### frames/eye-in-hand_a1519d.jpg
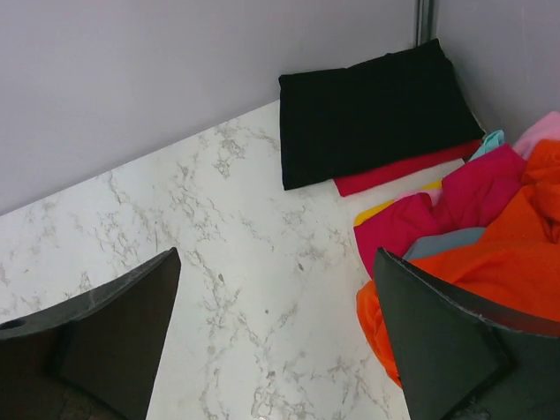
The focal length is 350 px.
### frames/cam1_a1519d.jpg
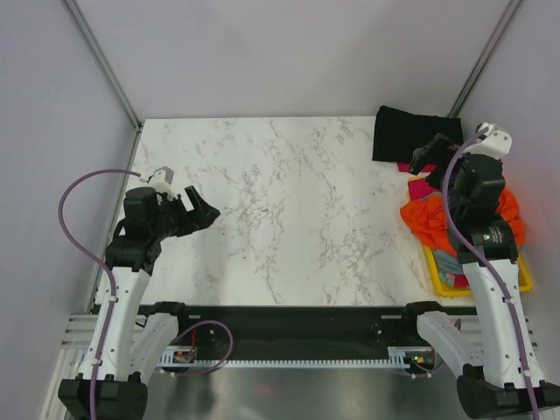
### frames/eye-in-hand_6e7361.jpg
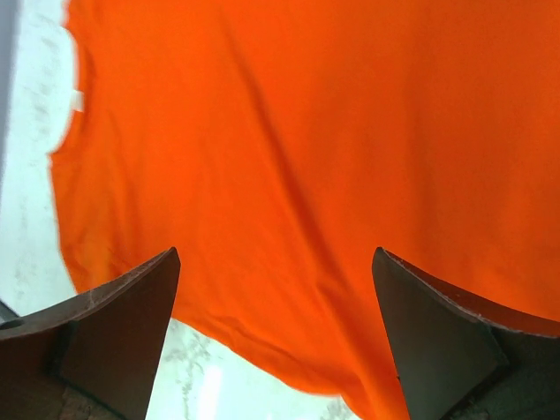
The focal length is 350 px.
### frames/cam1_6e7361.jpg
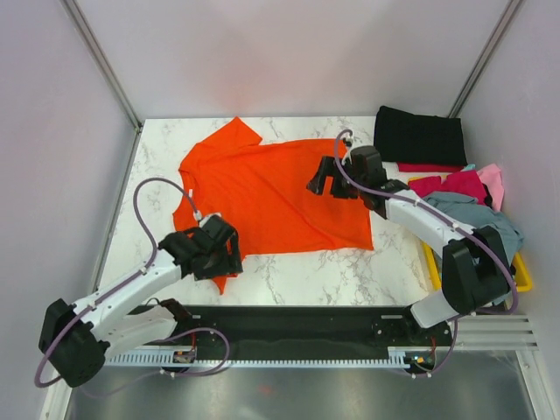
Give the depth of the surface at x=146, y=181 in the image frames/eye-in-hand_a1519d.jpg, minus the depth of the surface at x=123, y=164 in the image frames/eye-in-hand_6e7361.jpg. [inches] 11.0 in
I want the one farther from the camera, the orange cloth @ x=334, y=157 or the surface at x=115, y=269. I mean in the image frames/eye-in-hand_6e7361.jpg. the surface at x=115, y=269
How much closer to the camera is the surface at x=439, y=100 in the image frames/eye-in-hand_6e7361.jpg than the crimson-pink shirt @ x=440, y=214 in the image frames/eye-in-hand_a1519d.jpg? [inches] 6.4 in
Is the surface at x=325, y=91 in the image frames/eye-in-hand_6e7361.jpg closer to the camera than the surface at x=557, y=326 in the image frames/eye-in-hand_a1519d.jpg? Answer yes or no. no
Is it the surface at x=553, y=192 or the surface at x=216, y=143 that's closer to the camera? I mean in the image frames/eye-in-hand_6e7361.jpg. the surface at x=553, y=192
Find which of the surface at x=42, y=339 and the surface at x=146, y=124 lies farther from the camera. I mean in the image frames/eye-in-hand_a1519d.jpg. the surface at x=146, y=124
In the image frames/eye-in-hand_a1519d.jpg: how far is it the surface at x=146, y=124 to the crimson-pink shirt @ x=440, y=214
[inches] 21.6 in
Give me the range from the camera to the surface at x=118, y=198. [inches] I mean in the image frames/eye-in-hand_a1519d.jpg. 27.0 in
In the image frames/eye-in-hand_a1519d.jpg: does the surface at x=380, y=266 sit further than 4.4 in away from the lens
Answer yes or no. yes
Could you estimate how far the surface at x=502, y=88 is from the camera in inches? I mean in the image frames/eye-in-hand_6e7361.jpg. 8.7 in
